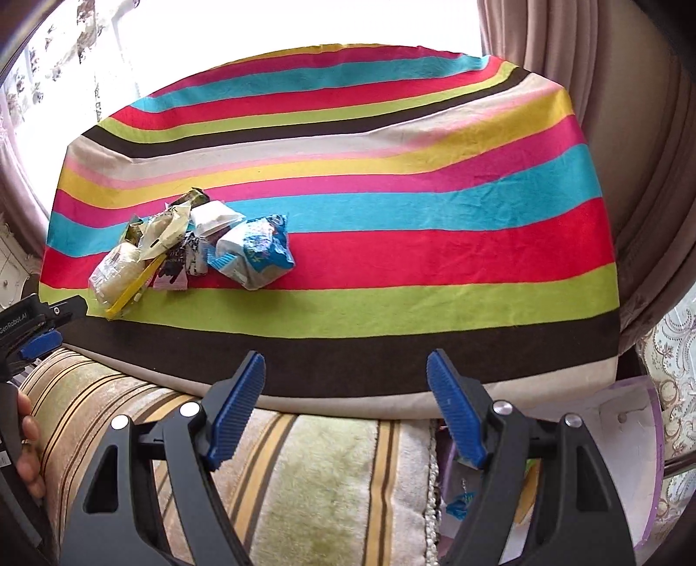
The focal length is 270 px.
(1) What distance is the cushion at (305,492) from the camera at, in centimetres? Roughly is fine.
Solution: 10 cm
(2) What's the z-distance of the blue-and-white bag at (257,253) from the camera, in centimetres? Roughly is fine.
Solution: 19 cm
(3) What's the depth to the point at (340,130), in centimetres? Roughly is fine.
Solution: 39 cm
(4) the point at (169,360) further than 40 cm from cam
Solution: No
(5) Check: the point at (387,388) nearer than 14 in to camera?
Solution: Yes
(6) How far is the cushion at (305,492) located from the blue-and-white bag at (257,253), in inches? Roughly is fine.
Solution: 6 in
